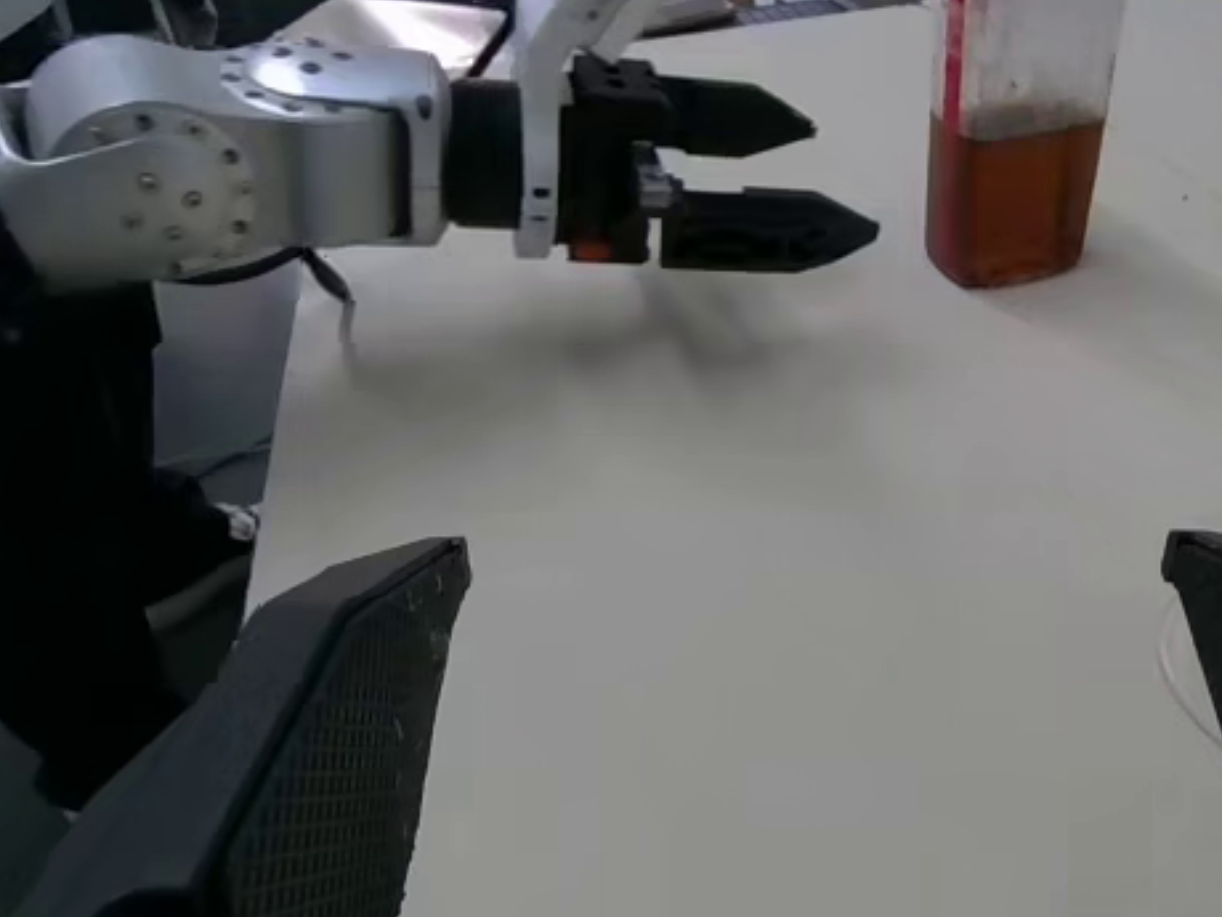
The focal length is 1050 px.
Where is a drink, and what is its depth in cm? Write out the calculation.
Location: (1008, 198)
Opposite edges: (931, 202), (1090, 202)
Span in pixels = 1090 - 931 = 159 px
Physical span ≈ 6.1 cm
Depth = focal length × physical span / span in pixels = 1050 × 6.1 / 159 = 40.3 cm
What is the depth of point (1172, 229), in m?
0.426
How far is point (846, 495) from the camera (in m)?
0.309
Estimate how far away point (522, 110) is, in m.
0.334
